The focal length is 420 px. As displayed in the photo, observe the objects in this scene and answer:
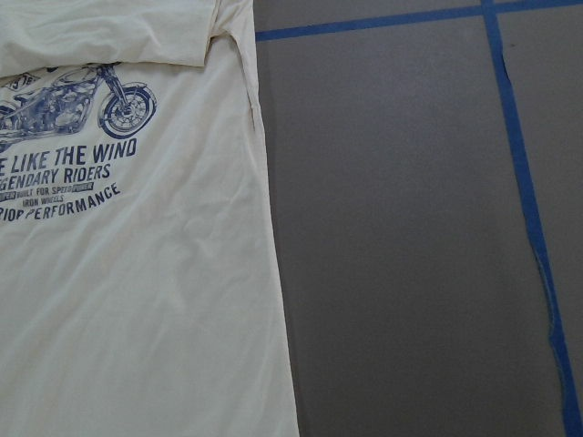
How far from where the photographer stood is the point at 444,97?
0.320 metres

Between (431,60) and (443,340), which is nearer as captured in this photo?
(443,340)

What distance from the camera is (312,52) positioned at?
13.82 inches

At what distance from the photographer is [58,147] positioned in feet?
1.150

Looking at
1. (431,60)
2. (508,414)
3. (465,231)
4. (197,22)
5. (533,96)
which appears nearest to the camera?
(508,414)

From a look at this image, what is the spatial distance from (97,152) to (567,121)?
14.11 inches

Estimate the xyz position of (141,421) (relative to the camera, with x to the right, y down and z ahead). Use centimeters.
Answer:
(-9.7, 13.1, 27.0)

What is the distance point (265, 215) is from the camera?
307 mm

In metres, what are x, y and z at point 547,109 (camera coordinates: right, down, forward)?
(0.185, -0.078, 0.305)

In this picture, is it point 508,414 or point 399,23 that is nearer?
point 508,414

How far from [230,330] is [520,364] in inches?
7.14

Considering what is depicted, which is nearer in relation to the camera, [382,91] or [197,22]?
[382,91]

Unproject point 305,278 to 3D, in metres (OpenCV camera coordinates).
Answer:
(0.009, 0.042, 0.289)

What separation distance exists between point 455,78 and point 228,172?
7.45 inches

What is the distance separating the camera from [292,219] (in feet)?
0.999

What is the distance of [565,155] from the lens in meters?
0.292

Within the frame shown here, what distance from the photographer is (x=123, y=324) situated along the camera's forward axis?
293 millimetres

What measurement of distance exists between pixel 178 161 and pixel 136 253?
0.079m

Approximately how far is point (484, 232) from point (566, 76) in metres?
0.140

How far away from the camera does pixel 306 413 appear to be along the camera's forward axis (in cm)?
26.1

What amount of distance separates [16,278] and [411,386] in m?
0.290

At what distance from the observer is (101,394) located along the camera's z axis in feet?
0.916

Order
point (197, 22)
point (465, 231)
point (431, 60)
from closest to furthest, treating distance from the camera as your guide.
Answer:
point (465, 231) → point (431, 60) → point (197, 22)
